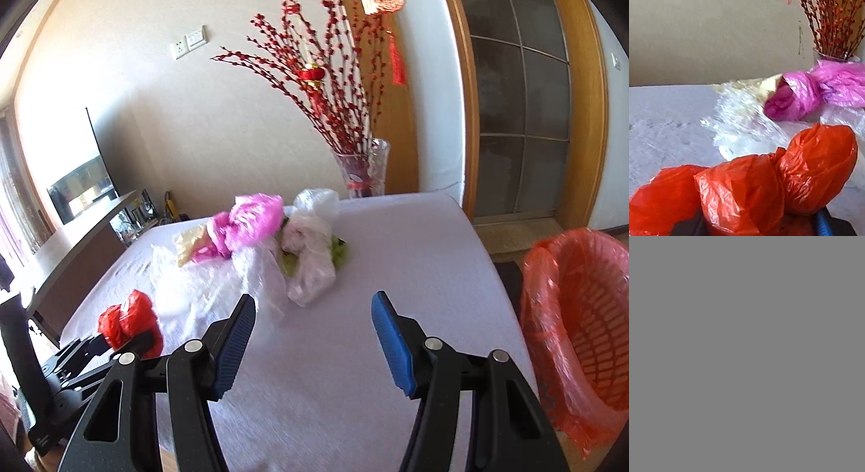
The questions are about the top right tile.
Prompt: How far back from the lens is the red bag at (764,196)?
a. 6.3 cm b. 4.5 cm c. 8.9 cm
Response: c. 8.9 cm

Prompt: Distance from camera to the spot at (677,185): does it exceed 6 cm?
a. No b. Yes
Response: b. Yes

Prompt: How far is the spot at (747,135) from where the picture was taken?
a. 18.7 cm b. 11.8 cm
Response: a. 18.7 cm

Prompt: Figure out whether the spot at (745,211) or the spot at (637,34) is nearer the camera.
a. the spot at (745,211) b. the spot at (637,34)
Response: a. the spot at (745,211)

Prompt: Depth estimate for the spot at (666,178), please.
a. 11.2 cm b. 28.8 cm c. 46.2 cm d. 17.9 cm
Response: a. 11.2 cm

Prompt: what's the real distance the spot at (677,185) to the red bag at (764,196)
a. 9.5 cm b. 2.3 cm c. 19.2 cm d. 4.7 cm
Response: d. 4.7 cm

